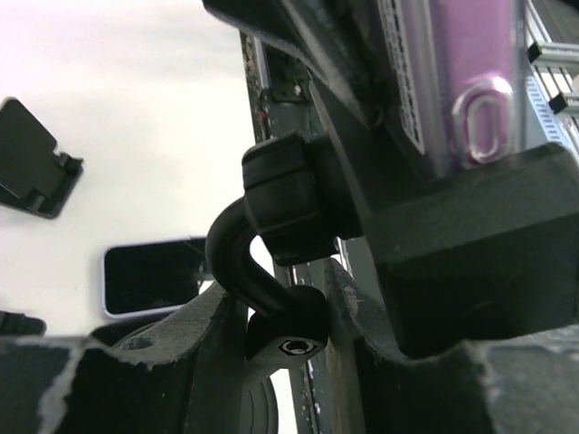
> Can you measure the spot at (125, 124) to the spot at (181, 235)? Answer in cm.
15.5 cm
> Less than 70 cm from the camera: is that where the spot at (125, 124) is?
Yep
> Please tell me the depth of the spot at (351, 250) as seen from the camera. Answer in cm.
46.5 cm
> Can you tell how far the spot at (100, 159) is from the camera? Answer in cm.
43.9 cm
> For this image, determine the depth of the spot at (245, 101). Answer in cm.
51.8 cm
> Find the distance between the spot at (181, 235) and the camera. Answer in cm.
42.7 cm
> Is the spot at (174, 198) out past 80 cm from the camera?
Nope
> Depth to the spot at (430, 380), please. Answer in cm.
4.5 cm
